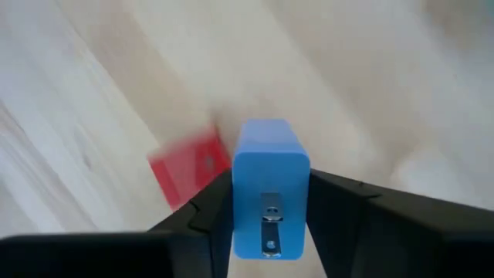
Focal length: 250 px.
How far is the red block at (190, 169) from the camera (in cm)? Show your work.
Physical span: about 5.6 cm
Edge pixels: (160, 184), (226, 152)
Span in pixels = sqrt((226 - 160)^2 + (184 - 152)^2) = 73 px
Distance from the camera = focal length * physical span / span in pixels = 250 * 5.6 / 73 = 19.2 cm
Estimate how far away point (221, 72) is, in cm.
21.1
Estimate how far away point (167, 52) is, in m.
0.21
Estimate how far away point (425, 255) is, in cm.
4.0
